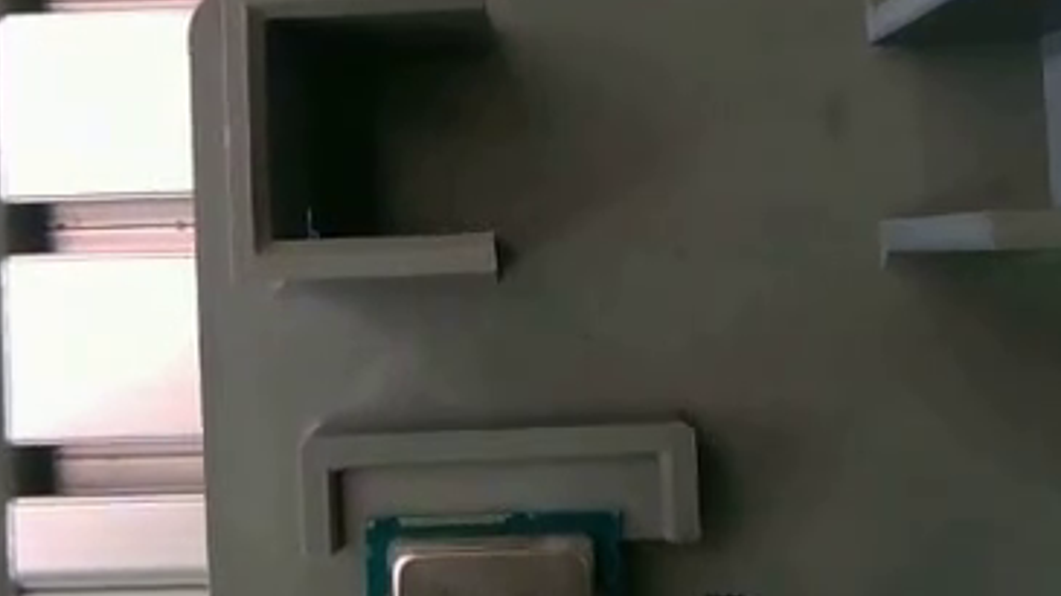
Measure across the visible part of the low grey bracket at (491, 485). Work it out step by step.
True size ≈ 5.8 cm
Opposite edges: (300, 493), (695, 477)
Apparent size = √((695 − 300)² + (493 − 477)²) = 395 px
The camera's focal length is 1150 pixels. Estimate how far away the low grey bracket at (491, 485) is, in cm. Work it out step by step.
Distance = focal length × true size ÷ apparent size = 1150 × 5.8 ÷ 395 = 16.9 cm
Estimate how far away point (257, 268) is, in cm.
14.2
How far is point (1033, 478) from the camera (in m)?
0.180
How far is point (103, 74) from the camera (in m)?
0.189
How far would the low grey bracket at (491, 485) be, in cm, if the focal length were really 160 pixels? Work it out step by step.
Distance = focal length × true size ÷ apparent size = 160 × 5.8 ÷ 395 = 2.3 cm
